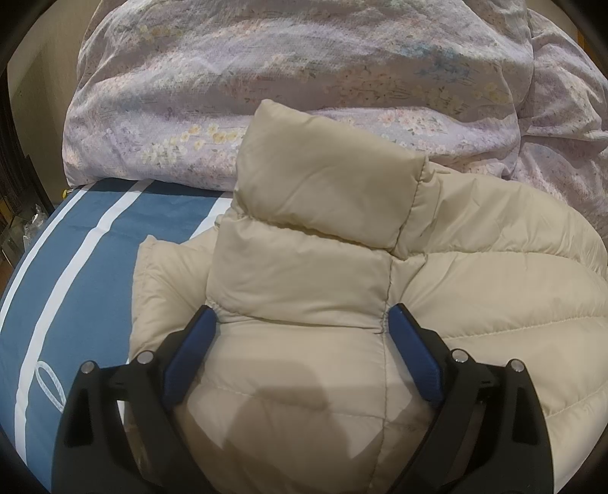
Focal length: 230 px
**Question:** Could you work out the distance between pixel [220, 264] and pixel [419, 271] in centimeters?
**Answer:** 10 centimetres.

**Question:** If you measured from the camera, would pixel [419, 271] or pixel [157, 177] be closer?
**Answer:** Pixel [419, 271].

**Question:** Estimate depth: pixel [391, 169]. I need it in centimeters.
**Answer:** 9 centimetres.

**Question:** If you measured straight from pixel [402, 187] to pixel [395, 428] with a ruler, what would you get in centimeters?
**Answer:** 10 centimetres.

